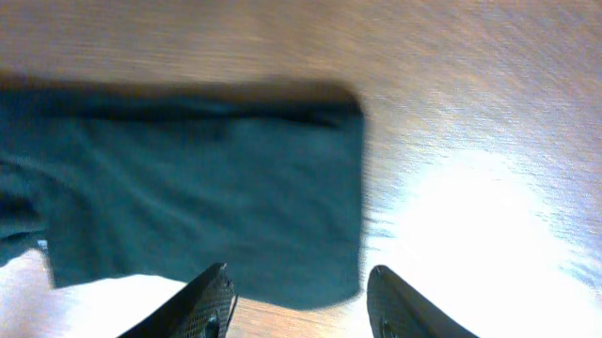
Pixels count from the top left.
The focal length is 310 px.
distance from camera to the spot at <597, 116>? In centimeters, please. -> 13.8 cm
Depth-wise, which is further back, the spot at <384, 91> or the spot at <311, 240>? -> The spot at <311, 240>
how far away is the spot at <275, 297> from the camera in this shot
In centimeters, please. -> 21.0 cm
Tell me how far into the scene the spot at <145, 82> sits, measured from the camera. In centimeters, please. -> 17.9 cm
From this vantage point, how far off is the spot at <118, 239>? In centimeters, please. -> 21.0 cm
